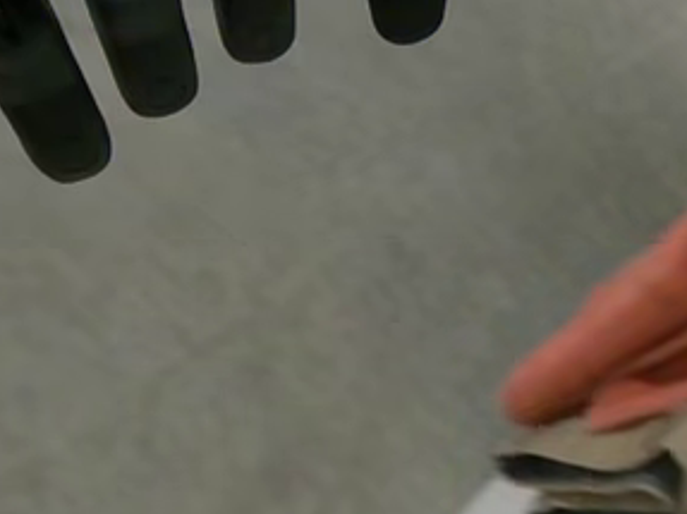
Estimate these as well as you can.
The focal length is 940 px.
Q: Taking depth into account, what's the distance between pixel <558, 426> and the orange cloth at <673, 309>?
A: Close to 0.13 m.
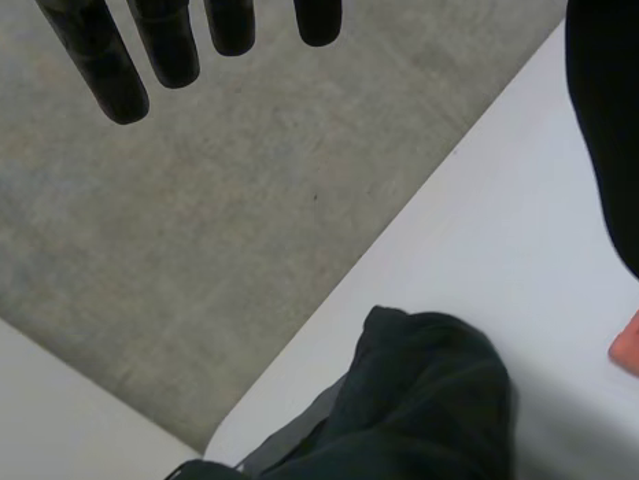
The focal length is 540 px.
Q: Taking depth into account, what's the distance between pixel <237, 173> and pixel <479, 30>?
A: Close to 0.38 m.
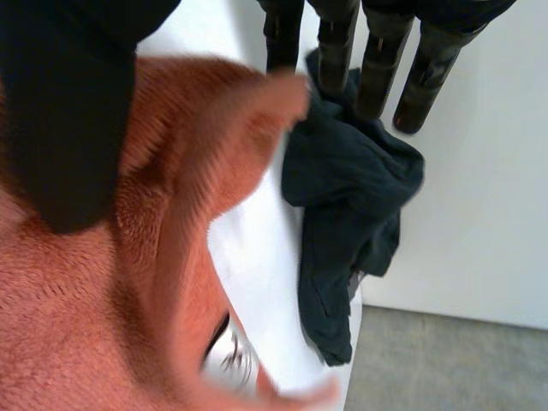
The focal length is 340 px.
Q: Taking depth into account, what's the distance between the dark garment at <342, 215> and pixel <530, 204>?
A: Close to 0.40 m.
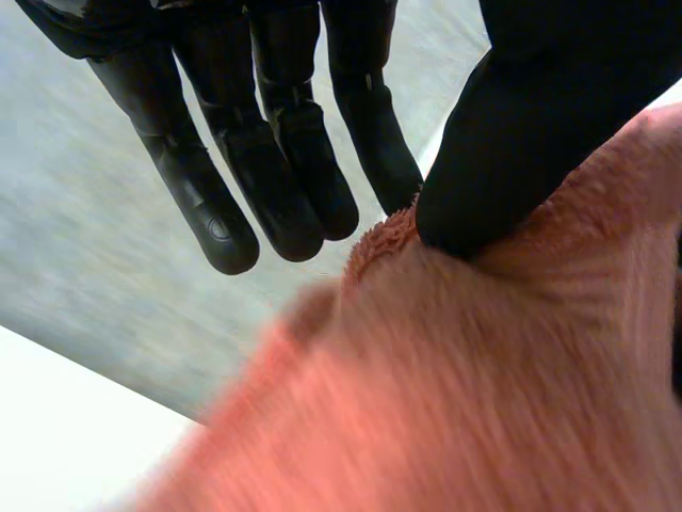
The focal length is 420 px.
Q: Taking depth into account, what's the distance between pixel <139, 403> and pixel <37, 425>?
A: Close to 0.11 m.
